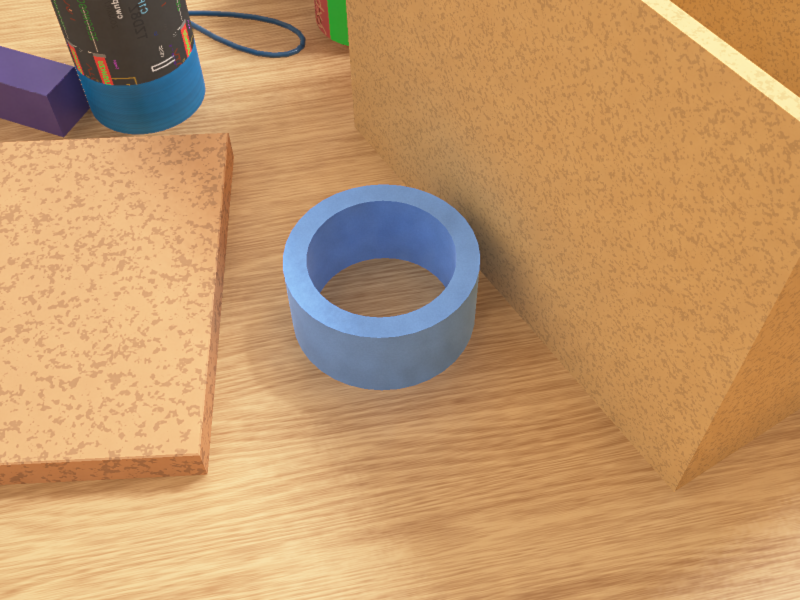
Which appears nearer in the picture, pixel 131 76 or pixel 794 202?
pixel 794 202

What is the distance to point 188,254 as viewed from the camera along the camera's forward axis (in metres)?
0.499

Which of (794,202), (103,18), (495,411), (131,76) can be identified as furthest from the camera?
(131,76)

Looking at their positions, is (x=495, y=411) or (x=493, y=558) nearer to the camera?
(x=493, y=558)

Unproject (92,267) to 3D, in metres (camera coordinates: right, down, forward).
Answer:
(-0.166, -0.018, 0.495)

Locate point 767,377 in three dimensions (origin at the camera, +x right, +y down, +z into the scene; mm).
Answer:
(153, 32, 382)

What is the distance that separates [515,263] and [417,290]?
0.063 meters

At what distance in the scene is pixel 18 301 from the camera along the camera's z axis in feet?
1.580

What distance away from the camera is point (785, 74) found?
51.6 cm

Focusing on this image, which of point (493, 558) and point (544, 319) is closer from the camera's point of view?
point (493, 558)

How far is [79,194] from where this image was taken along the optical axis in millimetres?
527

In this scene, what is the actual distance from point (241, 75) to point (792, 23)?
343 millimetres

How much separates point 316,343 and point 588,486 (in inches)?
5.89

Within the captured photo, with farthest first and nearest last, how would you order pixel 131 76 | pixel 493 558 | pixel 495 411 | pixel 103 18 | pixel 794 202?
pixel 131 76, pixel 103 18, pixel 495 411, pixel 493 558, pixel 794 202

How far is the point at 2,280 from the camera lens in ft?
1.607

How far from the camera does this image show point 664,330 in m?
0.382

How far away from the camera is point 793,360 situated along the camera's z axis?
1.265ft

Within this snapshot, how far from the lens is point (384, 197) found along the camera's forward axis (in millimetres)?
487

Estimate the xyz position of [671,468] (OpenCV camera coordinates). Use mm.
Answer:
(127, 79, 429)

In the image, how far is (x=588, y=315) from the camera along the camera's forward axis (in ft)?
1.419

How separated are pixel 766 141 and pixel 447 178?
0.234 meters

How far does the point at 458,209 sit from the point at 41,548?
0.271m

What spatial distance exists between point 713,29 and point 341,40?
0.792 feet
